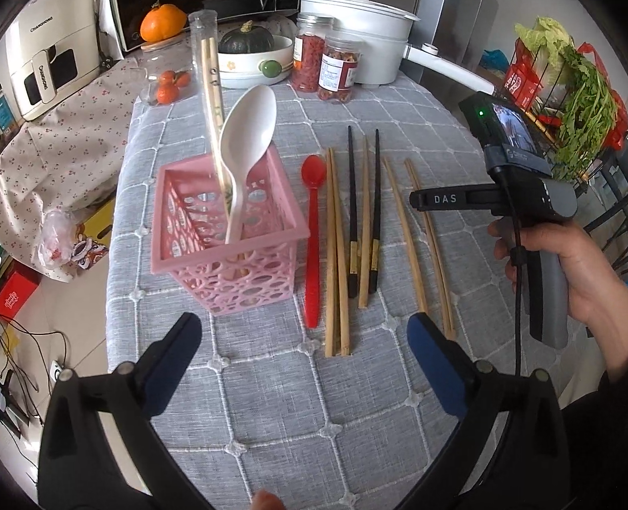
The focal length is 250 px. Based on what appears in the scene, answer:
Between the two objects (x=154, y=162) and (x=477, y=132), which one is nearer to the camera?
(x=477, y=132)

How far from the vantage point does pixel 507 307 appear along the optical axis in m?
0.205

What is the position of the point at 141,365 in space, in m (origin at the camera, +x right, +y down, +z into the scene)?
(-0.058, 0.039, 0.062)

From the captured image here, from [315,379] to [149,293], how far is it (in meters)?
0.158

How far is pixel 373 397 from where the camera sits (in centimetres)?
16.3

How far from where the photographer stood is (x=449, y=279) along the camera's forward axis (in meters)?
0.218

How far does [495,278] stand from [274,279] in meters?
0.241

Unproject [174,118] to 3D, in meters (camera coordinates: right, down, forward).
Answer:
(-0.216, -0.211, 0.294)

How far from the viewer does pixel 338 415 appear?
155 millimetres

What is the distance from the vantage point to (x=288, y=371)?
0.553 feet

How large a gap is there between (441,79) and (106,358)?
130.1 centimetres

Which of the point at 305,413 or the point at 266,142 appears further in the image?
the point at 305,413

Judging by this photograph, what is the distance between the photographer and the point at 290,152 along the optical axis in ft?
0.903

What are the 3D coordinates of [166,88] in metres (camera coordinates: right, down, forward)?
(-0.252, -0.286, 0.292)

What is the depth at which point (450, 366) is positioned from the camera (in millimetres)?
69

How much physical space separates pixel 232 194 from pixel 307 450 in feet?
0.612

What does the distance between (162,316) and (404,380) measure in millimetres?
207

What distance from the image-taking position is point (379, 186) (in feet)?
0.853

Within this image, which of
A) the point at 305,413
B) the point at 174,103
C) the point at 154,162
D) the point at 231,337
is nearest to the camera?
the point at 305,413

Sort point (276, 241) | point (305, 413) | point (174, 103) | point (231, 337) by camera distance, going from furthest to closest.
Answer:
point (174, 103)
point (231, 337)
point (305, 413)
point (276, 241)

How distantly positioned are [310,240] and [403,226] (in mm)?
98

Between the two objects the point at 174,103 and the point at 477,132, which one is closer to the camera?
the point at 477,132

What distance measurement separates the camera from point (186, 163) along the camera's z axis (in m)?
0.127
